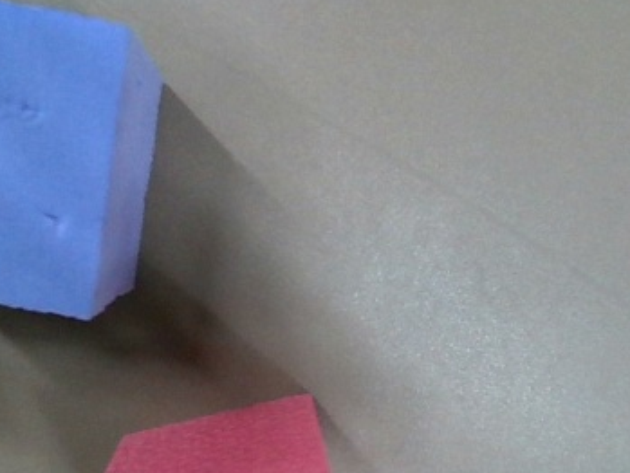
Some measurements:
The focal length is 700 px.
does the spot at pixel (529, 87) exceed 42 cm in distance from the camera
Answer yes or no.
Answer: no
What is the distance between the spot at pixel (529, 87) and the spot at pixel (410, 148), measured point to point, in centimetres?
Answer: 4.0 cm
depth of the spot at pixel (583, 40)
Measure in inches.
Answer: 8.4 in
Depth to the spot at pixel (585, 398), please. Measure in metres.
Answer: 0.220 m
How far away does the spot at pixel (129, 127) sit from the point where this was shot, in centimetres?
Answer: 15.9 cm
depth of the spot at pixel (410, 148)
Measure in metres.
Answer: 0.211 m
